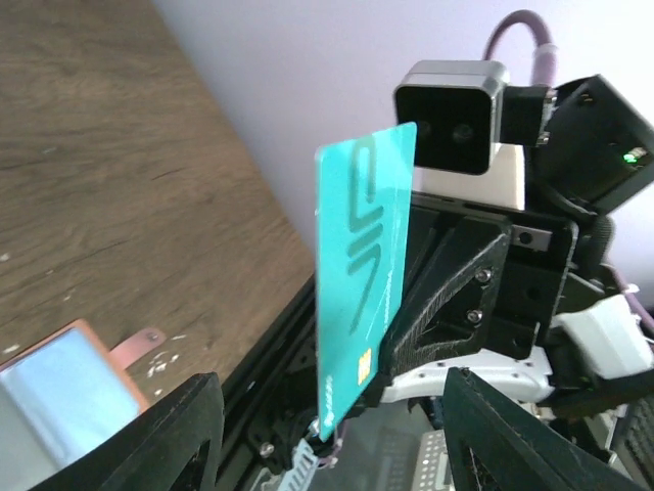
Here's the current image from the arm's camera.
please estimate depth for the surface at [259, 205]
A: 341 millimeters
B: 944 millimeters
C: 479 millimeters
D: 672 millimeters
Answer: D: 672 millimeters
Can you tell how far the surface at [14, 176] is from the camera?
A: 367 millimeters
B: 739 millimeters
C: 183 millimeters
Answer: A: 367 millimeters
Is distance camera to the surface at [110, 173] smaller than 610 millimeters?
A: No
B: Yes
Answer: B: Yes
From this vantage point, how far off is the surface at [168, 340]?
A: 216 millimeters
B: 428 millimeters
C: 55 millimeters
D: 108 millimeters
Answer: B: 428 millimeters
